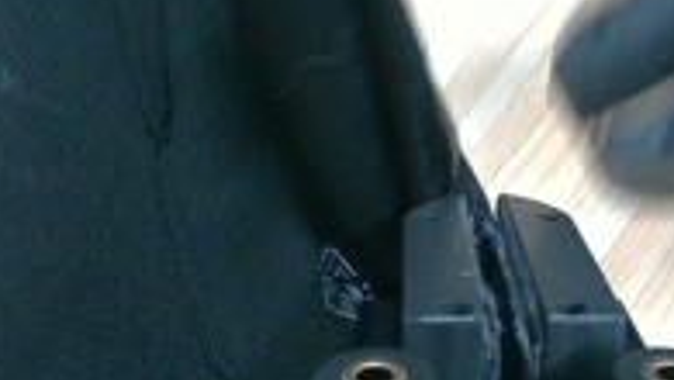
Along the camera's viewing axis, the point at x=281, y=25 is 0.127 metres out.
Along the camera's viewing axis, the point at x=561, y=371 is 0.080 metres out.
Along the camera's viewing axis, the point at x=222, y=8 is 0.135 metres out.
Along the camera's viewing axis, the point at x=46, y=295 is 0.105 metres out.
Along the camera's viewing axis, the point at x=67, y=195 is 0.112 metres out.
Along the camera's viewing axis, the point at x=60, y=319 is 0.104 metres out.
